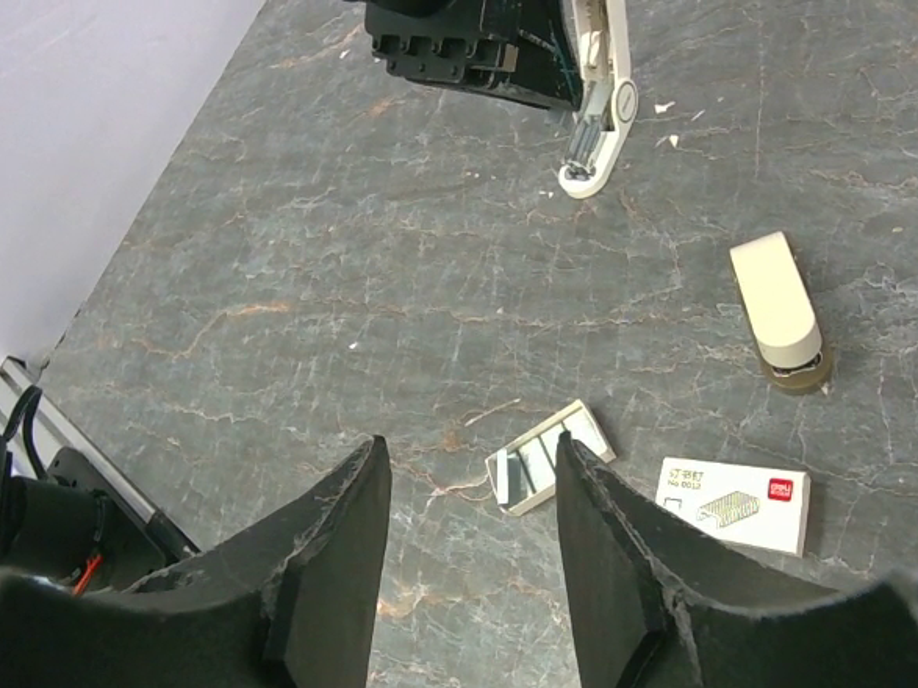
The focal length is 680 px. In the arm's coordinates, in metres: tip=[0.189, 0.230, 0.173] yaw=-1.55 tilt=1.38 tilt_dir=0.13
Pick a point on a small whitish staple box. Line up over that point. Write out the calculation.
Small whitish staple box: at (742, 501)
Where the gripper would land: (680, 572)
Gap right in the picture ~ 0.031 m
Gap up in the picture ~ 0.021 m
Picture right, in the arm's axes = (cos(yaw), sin(yaw)) = (cos(-1.55), sin(-1.55)) = (0.021, -1.000)
Picture up, in the arm's axes = (-sin(yaw), cos(yaw)) = (1.000, 0.021)
Move = gap right * picture right + gap up * picture up = 0.031 * (0.021, -1.000) + 0.021 * (1.000, 0.021) = (0.022, -0.031) m
Goal = tip + move = (0.189, 0.230) + (0.022, -0.031) = (0.211, 0.199) m
Length of the move = sqrt(0.022**2 + (-0.031)**2) = 0.038 m
Lined up to begin with (within 0.02 m)? 0.038 >= 0.02, so no
